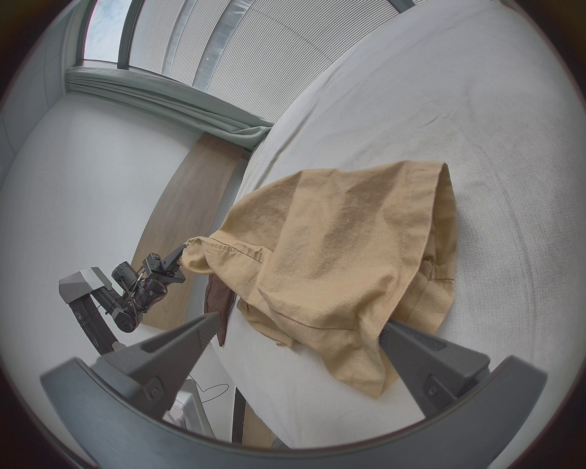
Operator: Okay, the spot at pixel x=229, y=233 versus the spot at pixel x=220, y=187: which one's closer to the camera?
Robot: spot at pixel x=229, y=233
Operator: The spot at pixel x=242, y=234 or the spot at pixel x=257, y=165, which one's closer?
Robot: spot at pixel x=242, y=234
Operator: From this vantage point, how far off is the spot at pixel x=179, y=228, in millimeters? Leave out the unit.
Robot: 853
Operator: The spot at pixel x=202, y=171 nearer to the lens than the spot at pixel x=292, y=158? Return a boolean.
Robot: False
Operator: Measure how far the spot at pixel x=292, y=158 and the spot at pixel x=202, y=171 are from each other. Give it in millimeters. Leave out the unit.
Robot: 924
